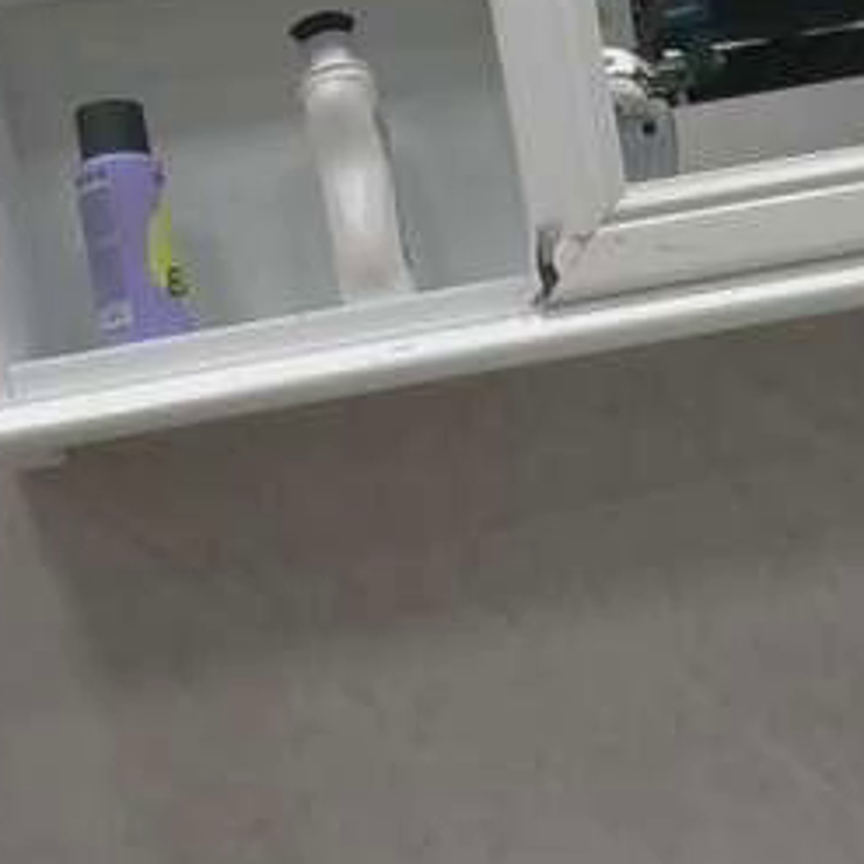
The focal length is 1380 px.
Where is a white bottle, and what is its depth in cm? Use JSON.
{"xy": [341, 96], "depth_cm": 66.6}
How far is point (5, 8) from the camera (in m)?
0.733
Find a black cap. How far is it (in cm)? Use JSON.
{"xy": [113, 127], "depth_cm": 66.1}
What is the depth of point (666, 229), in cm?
64.4
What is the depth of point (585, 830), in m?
0.772
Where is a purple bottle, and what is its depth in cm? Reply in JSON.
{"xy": [138, 285], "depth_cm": 66.3}
